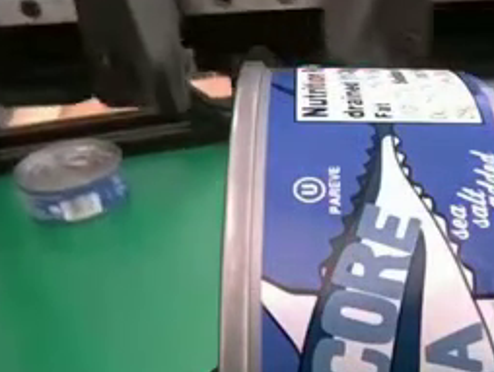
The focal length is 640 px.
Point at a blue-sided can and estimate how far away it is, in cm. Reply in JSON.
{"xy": [69, 178], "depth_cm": 50.0}
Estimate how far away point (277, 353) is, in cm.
5.8
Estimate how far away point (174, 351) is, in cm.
37.5
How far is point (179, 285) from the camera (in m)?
0.43
